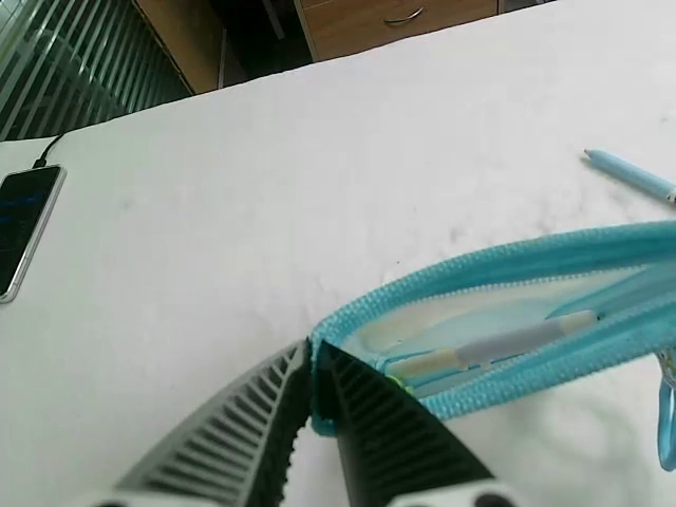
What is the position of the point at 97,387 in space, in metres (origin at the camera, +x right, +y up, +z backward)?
(-0.180, -0.110, -0.380)

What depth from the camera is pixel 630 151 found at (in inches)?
14.49

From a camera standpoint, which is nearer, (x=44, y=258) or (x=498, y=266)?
(x=498, y=266)

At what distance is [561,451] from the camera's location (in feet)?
0.920

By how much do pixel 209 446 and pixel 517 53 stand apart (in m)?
0.470

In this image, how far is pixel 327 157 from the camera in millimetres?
450

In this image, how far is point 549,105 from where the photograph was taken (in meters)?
0.412

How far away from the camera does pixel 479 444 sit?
290mm

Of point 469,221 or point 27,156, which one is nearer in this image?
point 469,221

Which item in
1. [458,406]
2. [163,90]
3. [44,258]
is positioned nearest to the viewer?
[458,406]

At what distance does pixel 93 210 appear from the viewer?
19.44 inches

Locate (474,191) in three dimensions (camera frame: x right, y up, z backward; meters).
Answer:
(0.119, 0.044, -0.387)

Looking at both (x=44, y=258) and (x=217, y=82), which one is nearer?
(x=44, y=258)

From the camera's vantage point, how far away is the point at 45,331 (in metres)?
0.425

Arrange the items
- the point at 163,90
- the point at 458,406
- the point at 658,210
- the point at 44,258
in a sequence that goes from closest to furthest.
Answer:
1. the point at 458,406
2. the point at 658,210
3. the point at 44,258
4. the point at 163,90

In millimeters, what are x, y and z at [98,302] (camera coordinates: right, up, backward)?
(-202, -49, -427)

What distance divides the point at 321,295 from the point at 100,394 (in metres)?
0.189

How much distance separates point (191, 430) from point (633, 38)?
1.636 ft

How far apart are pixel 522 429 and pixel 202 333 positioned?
0.783 ft

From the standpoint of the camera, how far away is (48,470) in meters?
0.356

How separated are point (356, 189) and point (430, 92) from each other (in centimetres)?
12.7

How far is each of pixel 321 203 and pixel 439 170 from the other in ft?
0.344

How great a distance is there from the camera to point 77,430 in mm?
366
